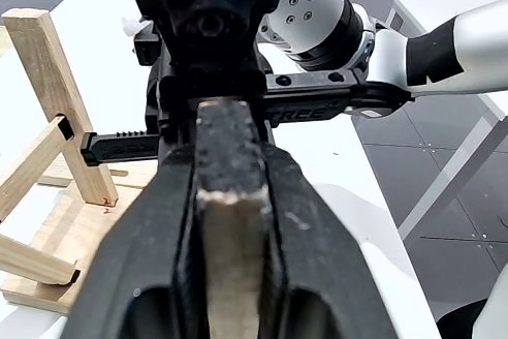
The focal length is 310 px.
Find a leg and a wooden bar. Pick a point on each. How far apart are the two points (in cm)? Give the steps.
Leg: at (490, 131), depth ≈ 60.0 cm
Wooden bar: at (31, 29), depth ≈ 27.1 cm
Gap across the image ≈ 67.6 cm
Depth gap = 60.0 - 27.1 = 32.9 cm
Total distance = √(gap across the image² + depth gap²) = √(67.6² + 32.9²) = 75.2 cm
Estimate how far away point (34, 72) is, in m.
0.294
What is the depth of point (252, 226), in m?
0.061
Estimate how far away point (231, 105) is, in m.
0.087
